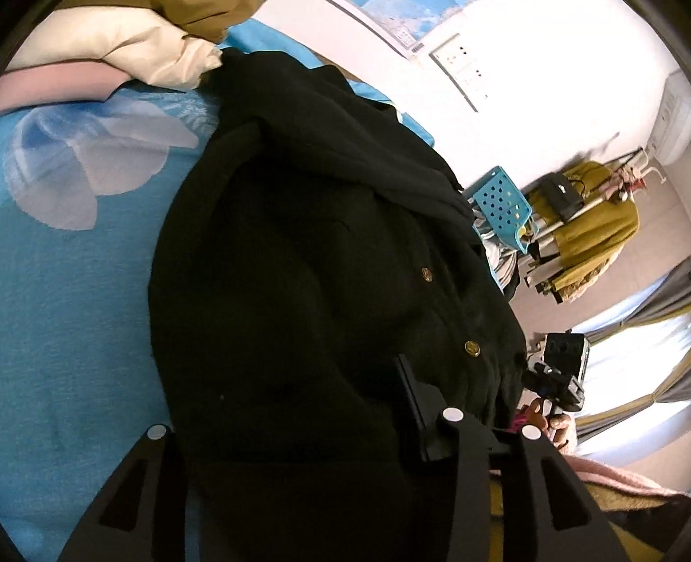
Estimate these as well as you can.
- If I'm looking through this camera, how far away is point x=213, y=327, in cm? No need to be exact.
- approximately 9 cm
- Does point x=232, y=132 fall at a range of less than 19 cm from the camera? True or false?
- true
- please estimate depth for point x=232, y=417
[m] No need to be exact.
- approximately 0.08 m
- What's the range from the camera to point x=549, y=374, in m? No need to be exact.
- approximately 0.24 m
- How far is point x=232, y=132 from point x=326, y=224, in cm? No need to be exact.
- approximately 8 cm
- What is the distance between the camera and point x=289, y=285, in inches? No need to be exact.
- approximately 5 in
